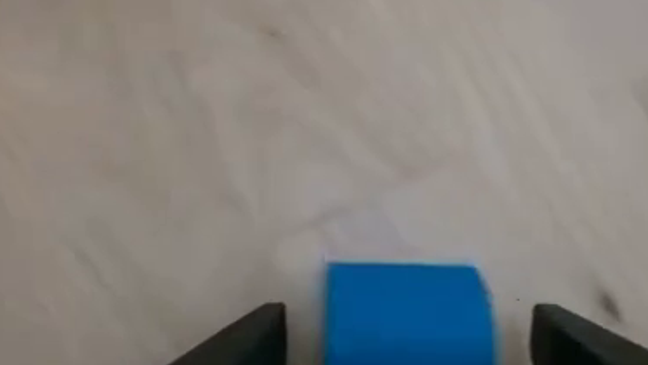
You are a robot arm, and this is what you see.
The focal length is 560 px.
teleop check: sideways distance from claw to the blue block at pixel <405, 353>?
left 0.002 m

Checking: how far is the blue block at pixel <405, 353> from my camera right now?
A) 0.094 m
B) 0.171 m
A) 0.094 m

